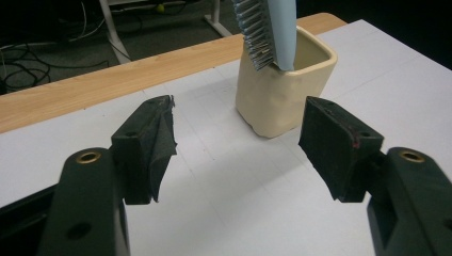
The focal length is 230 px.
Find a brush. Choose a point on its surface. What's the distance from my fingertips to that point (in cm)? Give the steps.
Where the fingertips would meet: at (236, 118), depth ≈ 10.8 cm
Brush: at (265, 16), depth ≈ 16.2 cm
Ahead = object depth - fingertip depth = 16.2 - 10.8 = 5.4 cm
Right of the fingertips ≈ 2.3 cm
Down from the fingertips ≈ -7.4 cm
Distance = sqrt(ahead^2 + right^2 + down^2) = sqrt(5.4^2 + 2.3^2 + (-7.4)^2) = 9.4 cm
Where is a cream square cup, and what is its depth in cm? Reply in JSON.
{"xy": [273, 90], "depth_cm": 23.1}
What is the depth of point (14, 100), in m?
0.328
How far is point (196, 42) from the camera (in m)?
1.651
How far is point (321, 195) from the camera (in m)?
0.257
